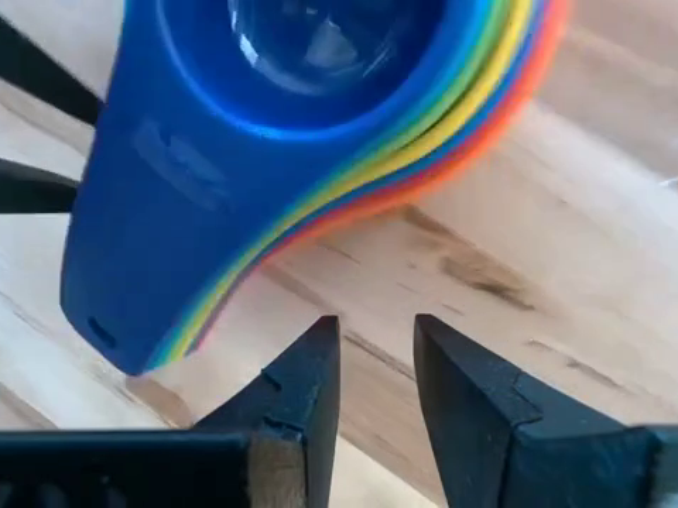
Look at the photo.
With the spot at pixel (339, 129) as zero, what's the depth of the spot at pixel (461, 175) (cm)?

6 centimeters

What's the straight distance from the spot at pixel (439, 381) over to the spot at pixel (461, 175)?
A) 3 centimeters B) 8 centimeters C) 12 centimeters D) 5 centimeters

B

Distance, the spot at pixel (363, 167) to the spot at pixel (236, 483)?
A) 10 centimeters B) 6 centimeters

B

